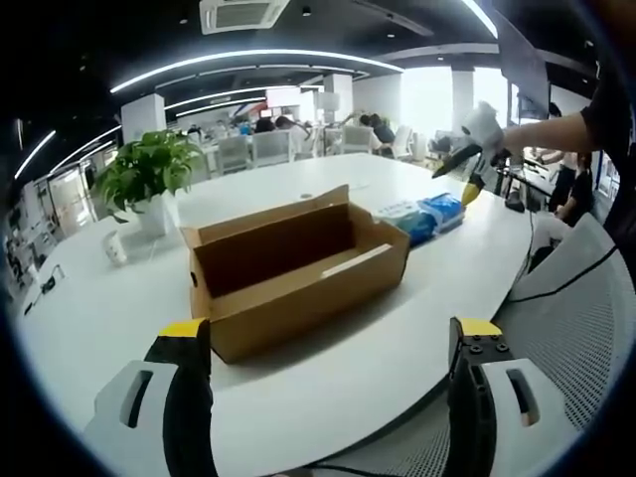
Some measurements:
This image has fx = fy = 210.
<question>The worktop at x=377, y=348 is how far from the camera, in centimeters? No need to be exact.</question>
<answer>23 centimeters from the camera.</answer>
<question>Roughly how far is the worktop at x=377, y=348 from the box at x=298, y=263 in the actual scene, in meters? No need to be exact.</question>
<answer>Around 0.20 meters.</answer>
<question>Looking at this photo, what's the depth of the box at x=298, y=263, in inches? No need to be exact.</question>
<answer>It's roughly 15 inches from the lens.</answer>
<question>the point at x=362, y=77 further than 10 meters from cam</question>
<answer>No.</answer>
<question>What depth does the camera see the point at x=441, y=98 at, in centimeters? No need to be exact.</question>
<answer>Maybe 392 centimeters.</answer>
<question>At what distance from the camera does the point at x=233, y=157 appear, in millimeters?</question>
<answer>The camera is 2843 millimeters from the point at x=233, y=157.</answer>
